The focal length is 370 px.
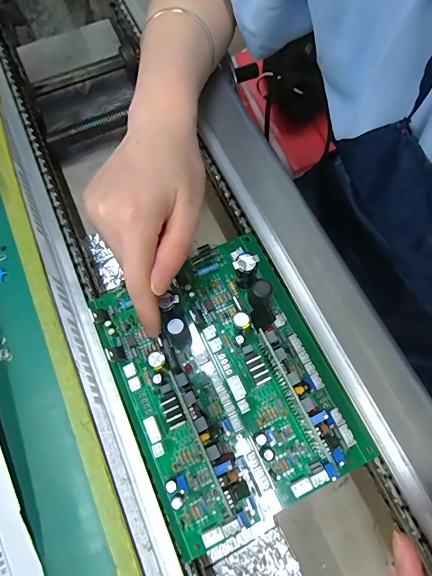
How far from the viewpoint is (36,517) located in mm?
213

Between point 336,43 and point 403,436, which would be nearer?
point 403,436

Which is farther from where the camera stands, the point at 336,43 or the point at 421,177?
the point at 336,43

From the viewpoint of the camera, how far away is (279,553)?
0.292 m

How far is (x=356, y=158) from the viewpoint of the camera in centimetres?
29.2

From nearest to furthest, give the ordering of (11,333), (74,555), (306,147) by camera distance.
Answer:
(74,555), (11,333), (306,147)

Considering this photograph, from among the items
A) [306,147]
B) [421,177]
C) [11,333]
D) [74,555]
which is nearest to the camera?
[74,555]

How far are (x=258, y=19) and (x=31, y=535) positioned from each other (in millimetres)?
370

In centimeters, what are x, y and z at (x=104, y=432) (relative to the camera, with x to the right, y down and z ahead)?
(-7.0, 9.0, 23.0)

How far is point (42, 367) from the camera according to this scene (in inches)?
9.72

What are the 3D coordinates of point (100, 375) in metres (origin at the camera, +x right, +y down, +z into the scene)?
(-0.078, 0.060, 0.252)

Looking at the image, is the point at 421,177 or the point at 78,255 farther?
the point at 78,255

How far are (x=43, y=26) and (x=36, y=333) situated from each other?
23.09 inches

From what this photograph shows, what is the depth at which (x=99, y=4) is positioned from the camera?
605 millimetres

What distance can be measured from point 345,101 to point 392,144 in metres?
0.076

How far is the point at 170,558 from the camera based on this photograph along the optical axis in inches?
8.31

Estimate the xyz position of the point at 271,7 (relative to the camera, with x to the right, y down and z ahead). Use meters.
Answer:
(0.038, -0.191, 0.253)

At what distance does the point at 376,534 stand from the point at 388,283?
0.737ft

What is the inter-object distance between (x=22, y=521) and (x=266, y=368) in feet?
0.560

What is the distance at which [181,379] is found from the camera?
0.220 m

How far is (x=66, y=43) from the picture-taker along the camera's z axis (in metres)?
0.522

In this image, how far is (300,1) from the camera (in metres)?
0.248

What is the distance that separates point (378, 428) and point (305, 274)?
11.2 cm
